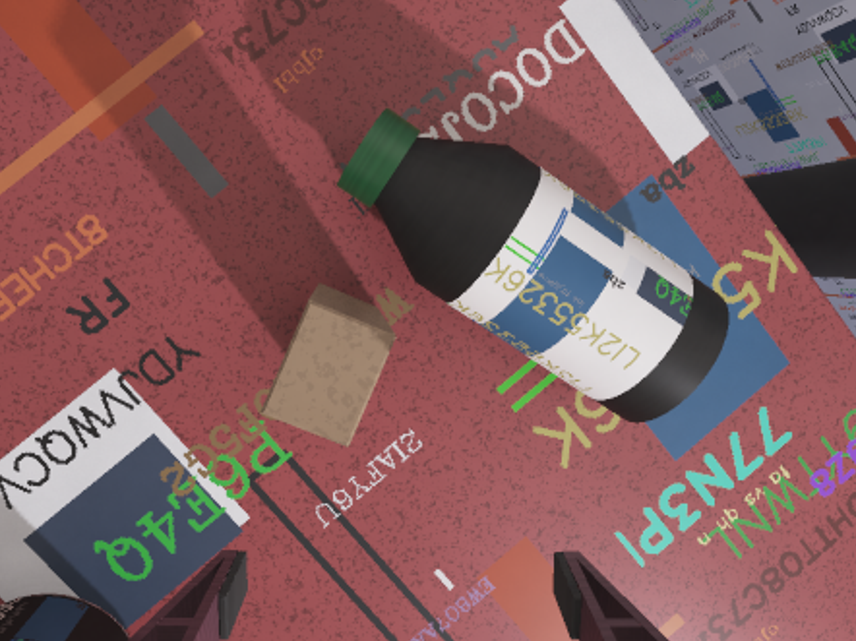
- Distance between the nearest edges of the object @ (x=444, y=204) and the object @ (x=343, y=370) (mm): 15 mm
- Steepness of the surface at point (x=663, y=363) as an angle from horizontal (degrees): 14°
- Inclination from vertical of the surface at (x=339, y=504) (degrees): 90°
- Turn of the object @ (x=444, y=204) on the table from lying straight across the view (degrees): 34°
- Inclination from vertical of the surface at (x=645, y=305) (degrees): 79°
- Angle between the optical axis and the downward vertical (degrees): 10°
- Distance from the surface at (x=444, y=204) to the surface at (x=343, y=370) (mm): 62 mm
